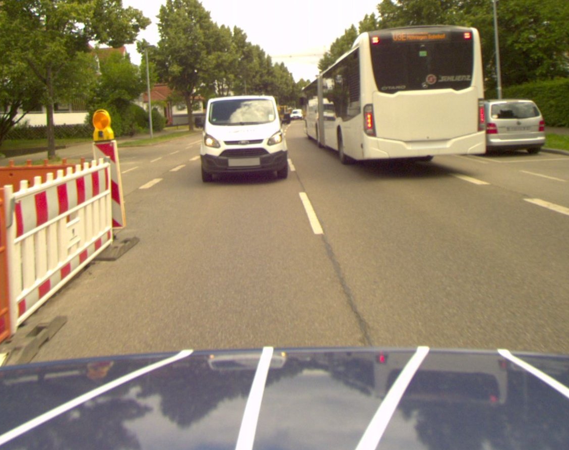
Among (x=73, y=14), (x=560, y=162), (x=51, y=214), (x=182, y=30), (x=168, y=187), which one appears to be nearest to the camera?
(x=51, y=214)

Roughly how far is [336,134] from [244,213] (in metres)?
6.17

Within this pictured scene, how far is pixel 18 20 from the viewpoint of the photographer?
15.0 metres

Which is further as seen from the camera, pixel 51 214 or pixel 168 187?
pixel 168 187

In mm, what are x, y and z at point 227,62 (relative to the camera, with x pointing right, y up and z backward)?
(-4794, 13417, -36453)

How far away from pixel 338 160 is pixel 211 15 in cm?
2862

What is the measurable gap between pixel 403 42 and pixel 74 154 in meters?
18.1

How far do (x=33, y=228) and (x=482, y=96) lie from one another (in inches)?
299

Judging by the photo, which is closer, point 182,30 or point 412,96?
point 412,96

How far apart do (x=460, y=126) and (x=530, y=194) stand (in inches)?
64.5

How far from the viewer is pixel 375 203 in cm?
813

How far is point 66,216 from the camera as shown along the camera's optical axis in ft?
13.4

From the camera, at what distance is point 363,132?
30.7 ft

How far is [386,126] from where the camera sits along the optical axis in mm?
8139

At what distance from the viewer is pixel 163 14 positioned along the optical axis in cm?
3553

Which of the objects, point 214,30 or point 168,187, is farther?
point 214,30

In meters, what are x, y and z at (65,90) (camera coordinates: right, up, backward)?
(-11.19, 6.74, -22.13)

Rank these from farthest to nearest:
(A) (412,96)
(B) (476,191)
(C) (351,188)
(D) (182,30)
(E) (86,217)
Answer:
1. (D) (182,30)
2. (C) (351,188)
3. (B) (476,191)
4. (A) (412,96)
5. (E) (86,217)

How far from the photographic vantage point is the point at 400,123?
8183 millimetres

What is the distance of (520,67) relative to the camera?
25.8 meters

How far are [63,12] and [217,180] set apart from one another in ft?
24.3

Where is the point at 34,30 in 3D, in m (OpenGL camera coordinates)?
(-9.42, 7.14, -15.73)

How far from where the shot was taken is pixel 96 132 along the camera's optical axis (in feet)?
94.8
